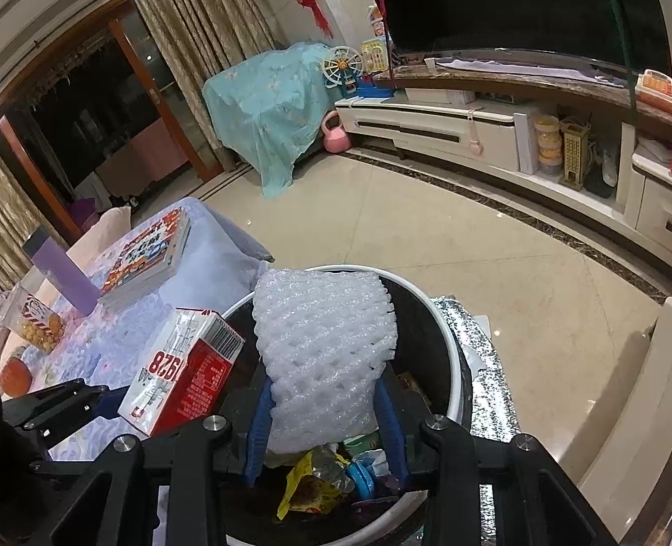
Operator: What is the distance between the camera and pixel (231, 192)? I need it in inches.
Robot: 81.1 in
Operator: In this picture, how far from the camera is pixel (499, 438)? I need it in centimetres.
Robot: 33.9 cm
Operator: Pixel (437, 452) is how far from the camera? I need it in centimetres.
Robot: 6.7 cm
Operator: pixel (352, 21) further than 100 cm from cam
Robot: Yep
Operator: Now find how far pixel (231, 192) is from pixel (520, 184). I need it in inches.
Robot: 71.5 in
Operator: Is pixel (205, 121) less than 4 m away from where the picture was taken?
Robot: Yep
